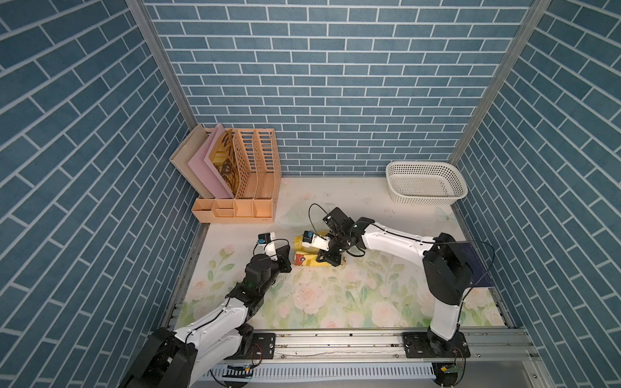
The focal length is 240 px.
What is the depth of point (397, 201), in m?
1.104
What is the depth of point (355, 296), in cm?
85.6
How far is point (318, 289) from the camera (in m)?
0.866
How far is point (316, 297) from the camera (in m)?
0.850
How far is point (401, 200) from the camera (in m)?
1.084
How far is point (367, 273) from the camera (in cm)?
91.0
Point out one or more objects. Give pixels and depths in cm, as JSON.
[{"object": "orange plastic file organizer", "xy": [257, 198], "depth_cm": 108.3}, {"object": "white perforated plastic basket", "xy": [410, 184], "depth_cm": 120.0}, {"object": "pink board", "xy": [200, 162], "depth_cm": 92.2}, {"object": "beige board", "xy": [180, 158], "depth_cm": 88.3}, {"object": "yellow black patterned book", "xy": [223, 156], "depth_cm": 100.6}]
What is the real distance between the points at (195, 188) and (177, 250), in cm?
25.2
